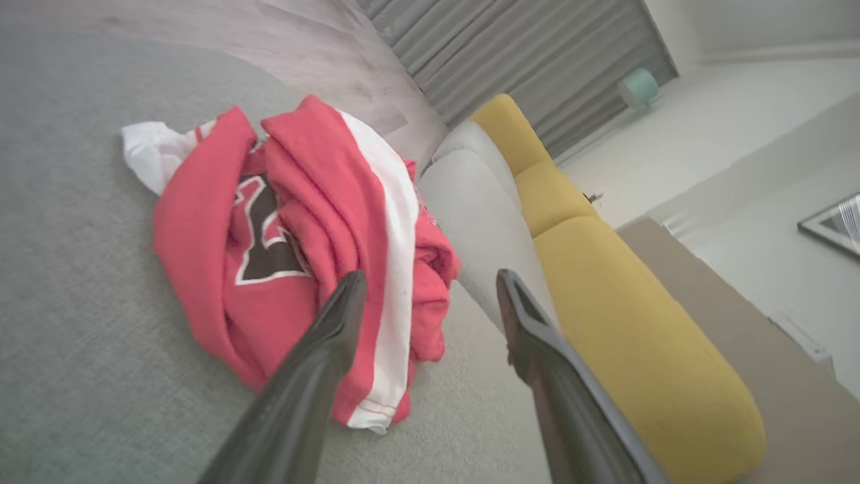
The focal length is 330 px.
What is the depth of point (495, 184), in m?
1.392
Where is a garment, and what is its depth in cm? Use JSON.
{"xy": [285, 214], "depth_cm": 16.3}
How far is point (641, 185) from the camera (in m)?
2.019
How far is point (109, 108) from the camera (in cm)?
18.9
